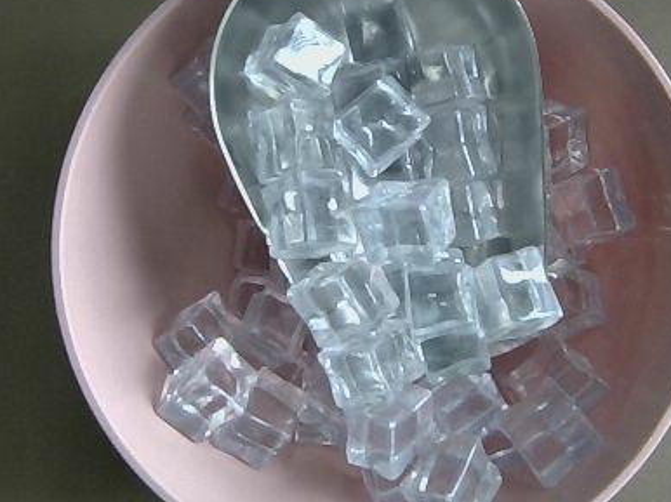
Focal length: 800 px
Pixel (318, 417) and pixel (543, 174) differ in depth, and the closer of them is pixel (543, 174).
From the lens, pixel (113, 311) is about 10.5 inches away.
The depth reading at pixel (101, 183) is 10.2 inches.
